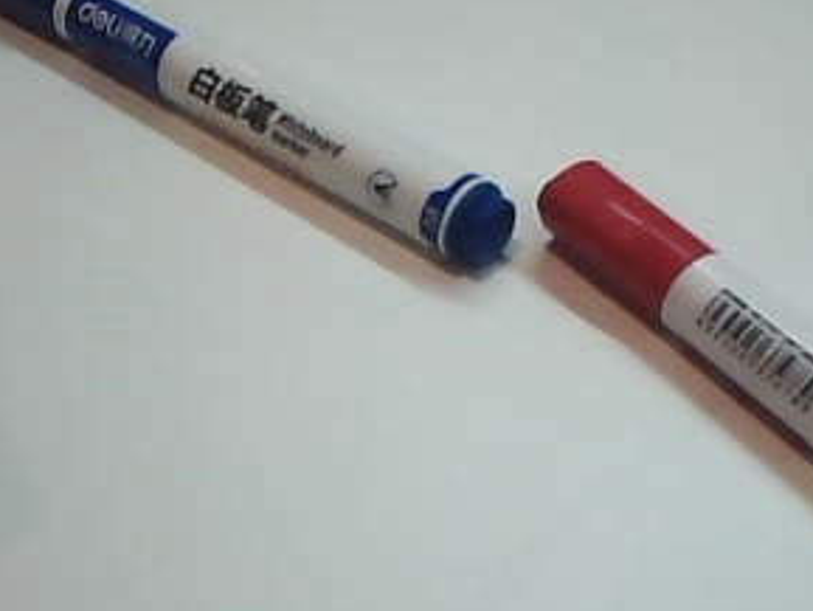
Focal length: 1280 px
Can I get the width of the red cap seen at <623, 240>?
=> Approx. 1.6 cm
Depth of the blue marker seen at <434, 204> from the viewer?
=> Approx. 22.4 cm
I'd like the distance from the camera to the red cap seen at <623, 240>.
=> Approx. 21.8 cm
